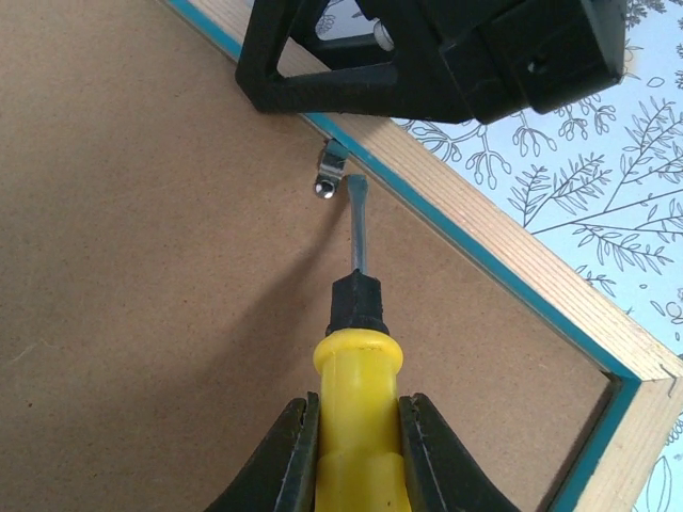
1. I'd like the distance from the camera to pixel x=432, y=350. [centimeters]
14.5
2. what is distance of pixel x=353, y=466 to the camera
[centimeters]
6.5
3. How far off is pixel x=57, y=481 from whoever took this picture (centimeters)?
11.9
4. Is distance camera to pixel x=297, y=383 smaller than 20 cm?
yes
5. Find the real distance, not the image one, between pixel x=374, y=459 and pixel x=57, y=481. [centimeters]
9.9
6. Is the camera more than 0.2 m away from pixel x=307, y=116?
no
